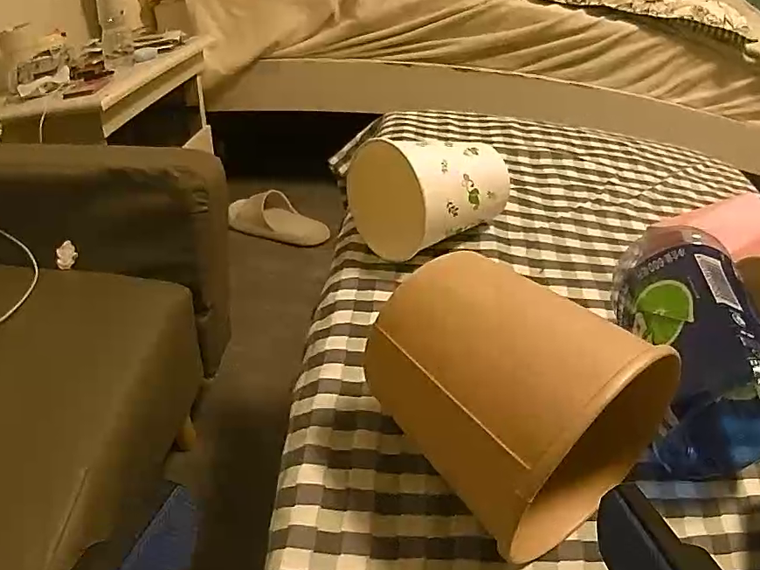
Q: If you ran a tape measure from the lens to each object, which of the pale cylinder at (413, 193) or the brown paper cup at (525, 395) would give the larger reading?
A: the pale cylinder
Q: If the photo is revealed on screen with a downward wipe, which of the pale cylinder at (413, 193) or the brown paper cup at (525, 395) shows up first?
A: the pale cylinder
